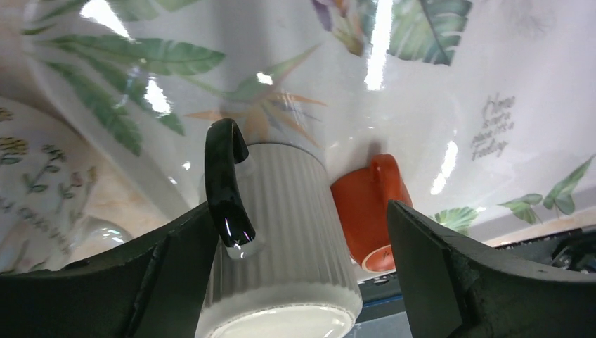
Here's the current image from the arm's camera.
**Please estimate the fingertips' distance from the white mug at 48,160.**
116 mm

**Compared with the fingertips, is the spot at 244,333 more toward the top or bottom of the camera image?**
bottom

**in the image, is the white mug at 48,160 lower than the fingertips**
no

